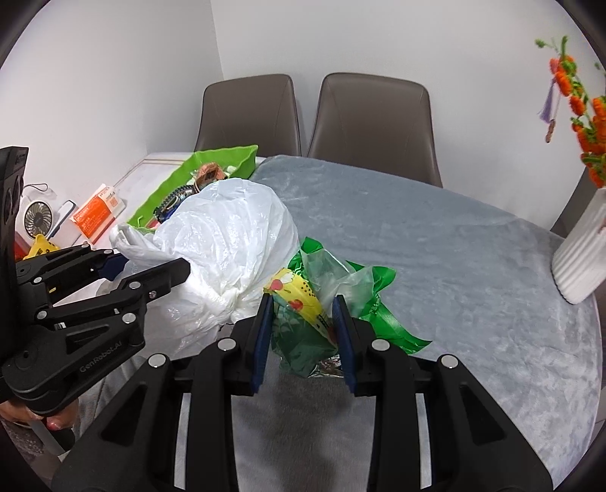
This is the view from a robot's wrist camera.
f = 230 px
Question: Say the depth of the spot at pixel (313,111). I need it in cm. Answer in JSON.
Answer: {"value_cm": 86.4}

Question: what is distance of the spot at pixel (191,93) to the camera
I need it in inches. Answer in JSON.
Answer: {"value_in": 28.7}

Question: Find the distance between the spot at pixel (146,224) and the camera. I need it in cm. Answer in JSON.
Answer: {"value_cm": 35.3}

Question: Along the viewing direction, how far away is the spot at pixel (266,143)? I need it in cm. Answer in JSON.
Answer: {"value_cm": 80.6}

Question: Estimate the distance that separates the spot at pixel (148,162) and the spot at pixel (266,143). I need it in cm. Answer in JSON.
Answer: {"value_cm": 43.4}

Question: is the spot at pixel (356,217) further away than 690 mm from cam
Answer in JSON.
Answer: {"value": false}

